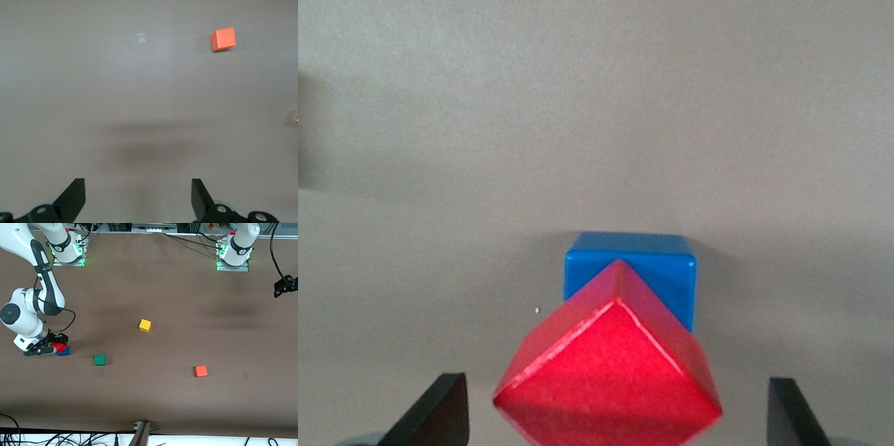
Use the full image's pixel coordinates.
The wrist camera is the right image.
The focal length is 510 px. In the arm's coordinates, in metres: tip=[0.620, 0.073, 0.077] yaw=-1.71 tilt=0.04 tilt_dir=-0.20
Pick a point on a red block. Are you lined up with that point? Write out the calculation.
Red block: at (610, 398)
Where the gripper would land: (623, 389)
Gap right in the picture ~ -0.002 m
Gap up in the picture ~ 0.003 m
Picture right, in the arm's axes = (cos(yaw), sin(yaw)) = (cos(-1.71), sin(-1.71)) = (-0.139, -0.990)
Picture up, in the arm's axes = (-sin(yaw), cos(yaw)) = (0.990, -0.139)
Move = gap right * picture right + gap up * picture up = -0.002 * (-0.139, -0.990) + 0.003 * (0.990, -0.139) = (0.003, 0.002) m
Goal = tip + move = (0.620, 0.073) + (0.003, 0.002) = (0.623, 0.075) m
Length of the move = sqrt(0.003**2 + 0.002**2) = 0.004 m
Lined up (within 0.02 m)? 0.004 < 0.02, so yes
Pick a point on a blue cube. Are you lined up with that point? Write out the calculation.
Blue cube: at (630, 266)
Where the gripper would land: (623, 389)
Gap right in the picture ~ 0.002 m
Gap up in the picture ~ 0.034 m
Picture right, in the arm's axes = (cos(yaw), sin(yaw)) = (cos(-1.71), sin(-1.71)) = (-0.139, -0.990)
Picture up, in the arm's axes = (-sin(yaw), cos(yaw)) = (0.990, -0.139)
Move = gap right * picture right + gap up * picture up = 0.002 * (-0.139, -0.990) + 0.034 * (0.990, -0.139) = (0.033, -0.007) m
Goal = tip + move = (0.620, 0.073) + (0.033, -0.007) = (0.653, 0.066) m
Length of the move = sqrt(0.033**2 + (-0.007)**2) = 0.034 m
Lined up (within 0.02 m)? 0.034 >= 0.02, so no
